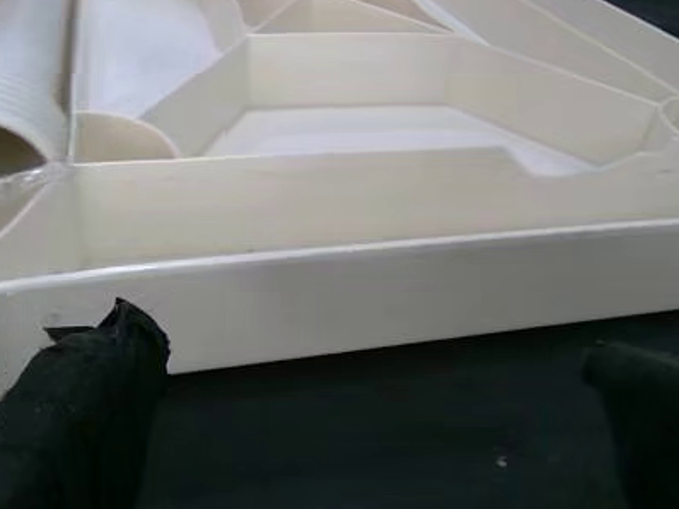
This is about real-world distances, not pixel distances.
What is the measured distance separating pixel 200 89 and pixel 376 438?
0.15 m

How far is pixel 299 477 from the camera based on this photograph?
16.7cm

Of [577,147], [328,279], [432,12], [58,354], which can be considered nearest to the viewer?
[58,354]

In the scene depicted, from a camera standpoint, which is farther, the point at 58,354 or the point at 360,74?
the point at 360,74

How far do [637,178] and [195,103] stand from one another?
159mm

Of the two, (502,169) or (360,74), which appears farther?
(360,74)

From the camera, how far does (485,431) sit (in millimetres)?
183

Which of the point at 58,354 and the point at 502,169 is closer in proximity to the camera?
the point at 58,354

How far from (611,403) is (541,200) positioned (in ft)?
0.43

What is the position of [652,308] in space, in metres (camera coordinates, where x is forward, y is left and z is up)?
(0.211, -0.095, -0.016)

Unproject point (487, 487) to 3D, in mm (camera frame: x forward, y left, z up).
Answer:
(169, -36, -57)

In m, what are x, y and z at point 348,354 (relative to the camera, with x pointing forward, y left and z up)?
(0.201, -0.003, -0.029)

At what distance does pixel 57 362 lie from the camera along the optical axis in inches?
3.11

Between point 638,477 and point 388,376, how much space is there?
111 mm

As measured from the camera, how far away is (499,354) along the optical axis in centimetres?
20.6

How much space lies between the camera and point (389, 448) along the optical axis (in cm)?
17.6

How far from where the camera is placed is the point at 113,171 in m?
0.18

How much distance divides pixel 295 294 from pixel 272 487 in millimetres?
46

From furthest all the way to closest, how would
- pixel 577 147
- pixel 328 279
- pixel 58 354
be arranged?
pixel 577 147 > pixel 328 279 > pixel 58 354

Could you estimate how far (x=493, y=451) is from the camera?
178mm

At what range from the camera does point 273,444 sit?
17.4cm

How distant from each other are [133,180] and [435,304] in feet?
0.28

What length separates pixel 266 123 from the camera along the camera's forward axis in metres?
0.30
